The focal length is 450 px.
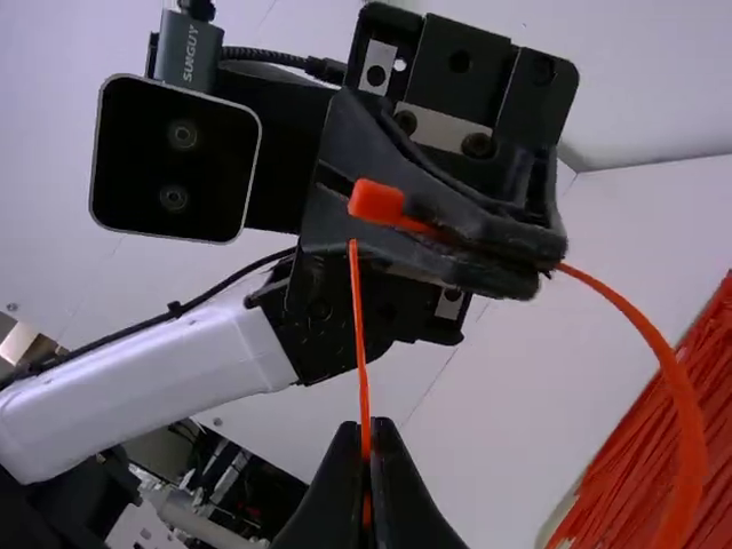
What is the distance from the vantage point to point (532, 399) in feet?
1.885

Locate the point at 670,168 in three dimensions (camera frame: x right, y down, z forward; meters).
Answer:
(0.416, -0.152, 0.609)

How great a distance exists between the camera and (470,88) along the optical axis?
0.433 feet

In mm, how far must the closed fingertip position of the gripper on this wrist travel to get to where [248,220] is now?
90

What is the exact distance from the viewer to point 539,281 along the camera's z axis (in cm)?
6.7

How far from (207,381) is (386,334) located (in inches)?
5.03

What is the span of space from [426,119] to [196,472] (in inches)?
72.25

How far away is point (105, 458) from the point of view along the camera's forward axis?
1.031ft

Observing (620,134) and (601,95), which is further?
(620,134)

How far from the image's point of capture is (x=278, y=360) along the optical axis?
0.231m

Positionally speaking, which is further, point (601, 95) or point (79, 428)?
point (601, 95)

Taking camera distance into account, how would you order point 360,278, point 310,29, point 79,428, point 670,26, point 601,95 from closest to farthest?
point 360,278, point 79,428, point 670,26, point 601,95, point 310,29

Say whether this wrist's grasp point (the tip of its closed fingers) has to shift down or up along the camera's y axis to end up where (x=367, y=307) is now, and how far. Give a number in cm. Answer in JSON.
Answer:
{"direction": "up", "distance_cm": 2.5}

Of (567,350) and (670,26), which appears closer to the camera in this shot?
(670,26)

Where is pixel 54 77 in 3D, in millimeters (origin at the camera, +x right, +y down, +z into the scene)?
(-487, -315, 690)

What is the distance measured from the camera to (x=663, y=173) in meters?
0.615

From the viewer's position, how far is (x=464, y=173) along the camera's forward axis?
120 mm

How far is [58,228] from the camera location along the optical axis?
2.376ft

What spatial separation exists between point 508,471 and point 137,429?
437 mm

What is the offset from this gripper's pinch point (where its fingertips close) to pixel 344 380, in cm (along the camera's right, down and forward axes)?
(-4.2, 14.9, 72.5)

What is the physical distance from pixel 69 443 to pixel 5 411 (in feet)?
0.124

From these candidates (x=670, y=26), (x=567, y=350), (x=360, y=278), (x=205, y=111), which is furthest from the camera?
(x=567, y=350)

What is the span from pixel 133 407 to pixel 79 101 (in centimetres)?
65.7

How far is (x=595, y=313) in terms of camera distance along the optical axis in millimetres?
569

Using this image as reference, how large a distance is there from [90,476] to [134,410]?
96 mm

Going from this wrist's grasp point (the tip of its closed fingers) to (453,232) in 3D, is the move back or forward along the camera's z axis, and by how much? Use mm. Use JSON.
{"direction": "back", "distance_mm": 26}

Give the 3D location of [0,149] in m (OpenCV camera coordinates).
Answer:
(-0.575, -0.205, 0.696)
